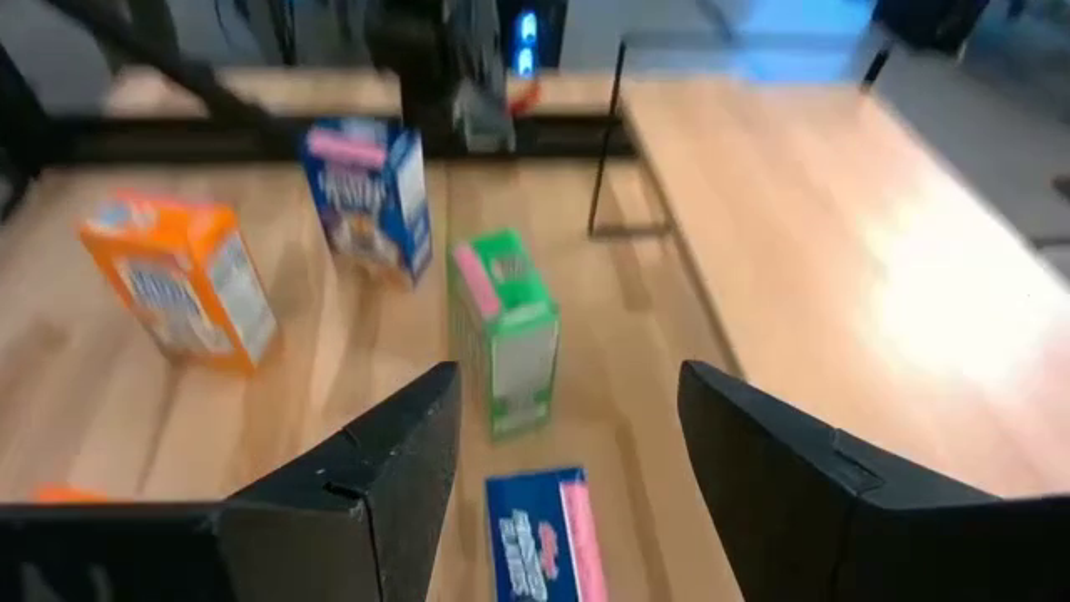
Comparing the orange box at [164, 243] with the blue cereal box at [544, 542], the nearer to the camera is the blue cereal box.
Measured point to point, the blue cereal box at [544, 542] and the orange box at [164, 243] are 26 cm apart.
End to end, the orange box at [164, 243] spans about 13 cm.
